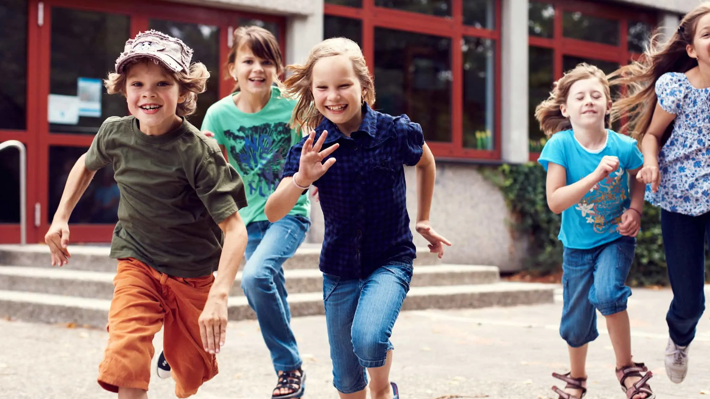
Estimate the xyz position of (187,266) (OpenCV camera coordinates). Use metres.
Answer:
(-0.65, 0.26, 3.49)

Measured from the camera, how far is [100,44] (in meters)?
9.90

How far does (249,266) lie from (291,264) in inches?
181

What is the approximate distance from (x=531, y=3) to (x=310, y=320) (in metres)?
7.29

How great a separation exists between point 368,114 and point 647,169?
1.46 m

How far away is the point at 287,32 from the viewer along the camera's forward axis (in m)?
10.9

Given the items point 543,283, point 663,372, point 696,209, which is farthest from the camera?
point 543,283

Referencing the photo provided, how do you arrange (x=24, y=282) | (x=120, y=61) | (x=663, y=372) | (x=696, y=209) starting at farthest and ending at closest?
(x=24, y=282) → (x=663, y=372) → (x=696, y=209) → (x=120, y=61)

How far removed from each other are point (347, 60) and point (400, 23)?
8.55 m

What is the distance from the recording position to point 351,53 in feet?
11.6

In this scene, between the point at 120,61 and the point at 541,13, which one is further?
the point at 541,13

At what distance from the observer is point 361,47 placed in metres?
11.4

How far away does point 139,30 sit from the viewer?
995 cm

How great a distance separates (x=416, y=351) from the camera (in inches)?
257

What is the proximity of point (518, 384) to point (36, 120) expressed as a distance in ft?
20.8

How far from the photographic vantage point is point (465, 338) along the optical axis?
715 centimetres

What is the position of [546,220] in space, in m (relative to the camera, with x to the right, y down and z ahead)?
(2.64, 0.29, 12.41)

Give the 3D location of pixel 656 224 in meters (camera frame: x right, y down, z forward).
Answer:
(3.93, 0.32, 11.69)

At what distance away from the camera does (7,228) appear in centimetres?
949

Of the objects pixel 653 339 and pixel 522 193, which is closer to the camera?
pixel 653 339

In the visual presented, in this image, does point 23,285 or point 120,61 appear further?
point 23,285

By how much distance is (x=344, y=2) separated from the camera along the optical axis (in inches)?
446

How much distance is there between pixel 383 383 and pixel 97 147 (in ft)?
4.78
